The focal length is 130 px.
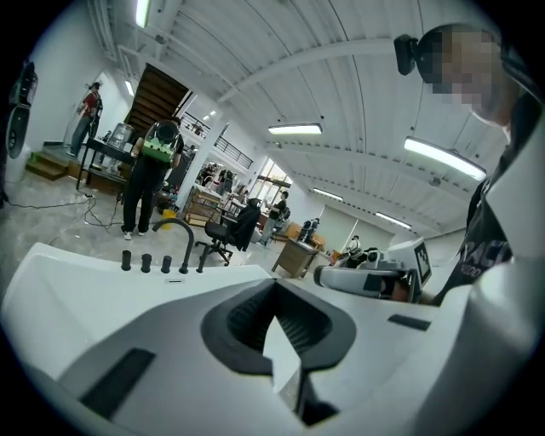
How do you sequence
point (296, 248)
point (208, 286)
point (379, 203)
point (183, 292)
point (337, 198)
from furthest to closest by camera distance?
point (337, 198) > point (379, 203) > point (296, 248) > point (208, 286) > point (183, 292)

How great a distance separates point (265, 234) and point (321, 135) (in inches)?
104.89

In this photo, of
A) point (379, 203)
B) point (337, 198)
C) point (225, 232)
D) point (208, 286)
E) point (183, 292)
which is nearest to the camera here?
point (183, 292)

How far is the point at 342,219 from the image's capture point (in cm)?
396.5

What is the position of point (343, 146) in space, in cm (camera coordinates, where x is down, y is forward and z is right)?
(-138.9, 217.2, 138.4)

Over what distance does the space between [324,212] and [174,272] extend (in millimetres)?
4478

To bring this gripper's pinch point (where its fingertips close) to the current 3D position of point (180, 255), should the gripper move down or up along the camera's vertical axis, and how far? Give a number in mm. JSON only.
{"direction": "down", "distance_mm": 463}

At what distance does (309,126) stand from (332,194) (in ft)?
9.400

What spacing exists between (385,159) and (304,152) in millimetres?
1713

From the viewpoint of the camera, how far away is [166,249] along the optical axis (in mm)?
1370

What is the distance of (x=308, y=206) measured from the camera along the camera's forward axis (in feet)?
15.167

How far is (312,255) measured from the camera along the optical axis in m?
2.330

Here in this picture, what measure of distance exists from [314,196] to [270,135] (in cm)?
258.6

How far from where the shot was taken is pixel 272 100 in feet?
6.185

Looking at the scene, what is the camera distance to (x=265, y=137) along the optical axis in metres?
3.350

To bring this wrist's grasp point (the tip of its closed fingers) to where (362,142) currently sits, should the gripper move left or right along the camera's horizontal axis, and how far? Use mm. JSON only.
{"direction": "right", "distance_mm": 1548}

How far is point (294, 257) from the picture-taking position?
2.227m

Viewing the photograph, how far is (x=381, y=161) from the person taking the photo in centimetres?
179.4

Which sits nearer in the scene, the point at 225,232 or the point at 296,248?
the point at 225,232

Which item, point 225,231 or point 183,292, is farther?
point 225,231

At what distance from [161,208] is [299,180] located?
13.904 feet

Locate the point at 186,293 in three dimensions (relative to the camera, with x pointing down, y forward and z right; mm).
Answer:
(420, 563, -469)

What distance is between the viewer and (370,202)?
333.2 cm

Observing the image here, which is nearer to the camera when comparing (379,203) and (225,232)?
(225,232)

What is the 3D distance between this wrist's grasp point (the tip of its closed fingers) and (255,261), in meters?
2.530

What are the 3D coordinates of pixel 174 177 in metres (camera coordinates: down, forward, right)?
(-0.916, 2.529, -2.327)

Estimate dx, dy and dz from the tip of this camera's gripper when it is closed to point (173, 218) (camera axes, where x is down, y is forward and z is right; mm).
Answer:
(-45, 376, -448)
